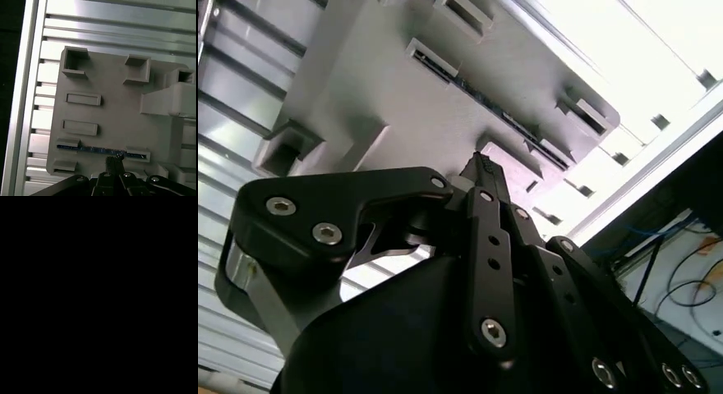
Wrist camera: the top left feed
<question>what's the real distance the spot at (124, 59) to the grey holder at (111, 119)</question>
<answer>10.0 cm.</answer>
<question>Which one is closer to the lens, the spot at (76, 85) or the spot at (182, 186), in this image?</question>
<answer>The spot at (182, 186).</answer>
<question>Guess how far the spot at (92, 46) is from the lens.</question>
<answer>27.9 cm.</answer>
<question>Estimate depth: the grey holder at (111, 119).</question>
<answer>26.4 cm.</answer>
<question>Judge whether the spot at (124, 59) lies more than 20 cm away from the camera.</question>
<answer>Yes.</answer>
